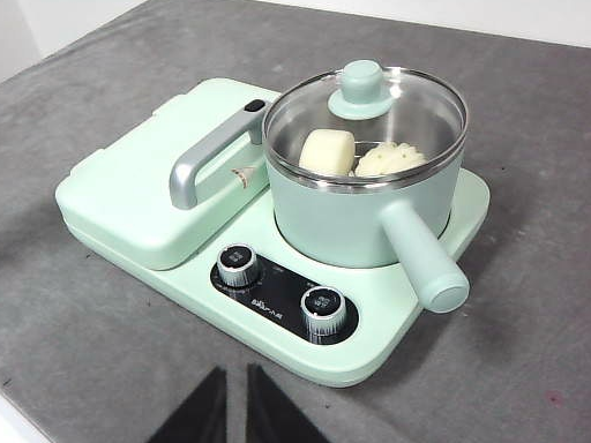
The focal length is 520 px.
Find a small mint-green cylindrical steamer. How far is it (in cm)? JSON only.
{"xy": [349, 220], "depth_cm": 38.6}
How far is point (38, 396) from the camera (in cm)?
45.3
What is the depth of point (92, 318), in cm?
50.4
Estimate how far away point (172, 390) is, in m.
0.436
